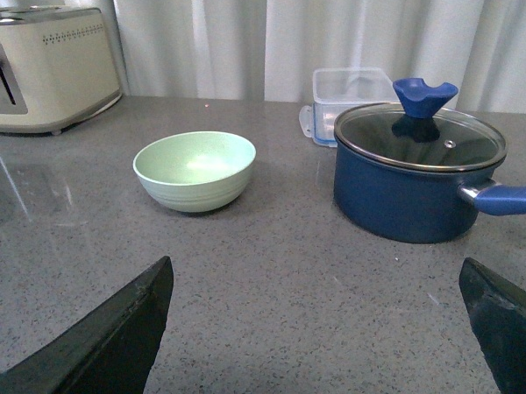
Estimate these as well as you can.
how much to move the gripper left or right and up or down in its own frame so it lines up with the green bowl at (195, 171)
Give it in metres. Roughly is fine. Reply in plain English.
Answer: To center the green bowl at (195, 171) on the tool axis, the gripper moves 0.12 m to the left and 0.13 m down.
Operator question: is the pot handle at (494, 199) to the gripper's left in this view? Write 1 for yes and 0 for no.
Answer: 0
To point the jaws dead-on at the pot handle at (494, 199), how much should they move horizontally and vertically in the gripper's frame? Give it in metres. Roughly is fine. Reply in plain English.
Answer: To center the pot handle at (494, 199) on the tool axis, the gripper moves 0.16 m to the right and 0.08 m down.
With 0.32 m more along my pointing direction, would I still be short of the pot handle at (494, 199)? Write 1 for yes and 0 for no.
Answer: 0
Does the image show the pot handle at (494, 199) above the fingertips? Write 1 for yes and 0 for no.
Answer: 1.
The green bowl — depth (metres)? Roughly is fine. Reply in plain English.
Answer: From where the picture was taken, the green bowl is about 0.44 m away.
